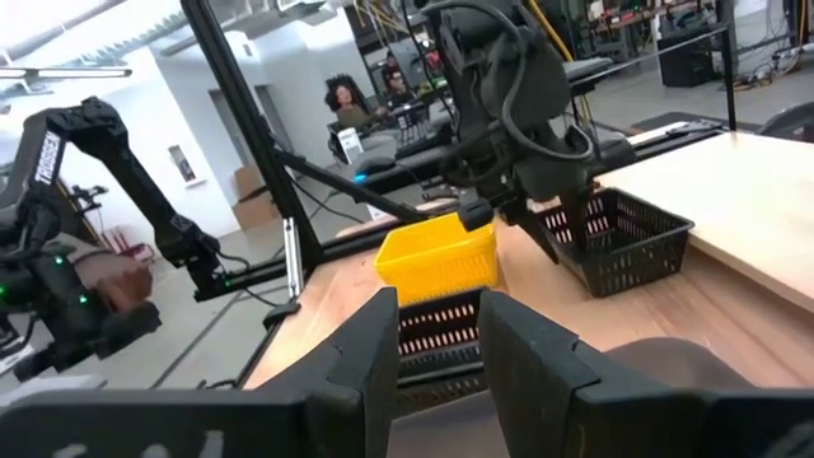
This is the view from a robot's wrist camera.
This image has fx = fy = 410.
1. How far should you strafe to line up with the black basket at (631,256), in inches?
Probably 8.1 in right.
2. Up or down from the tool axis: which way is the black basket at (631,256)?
Move down.
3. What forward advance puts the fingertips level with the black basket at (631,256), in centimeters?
26.0 cm in the pointing direction.
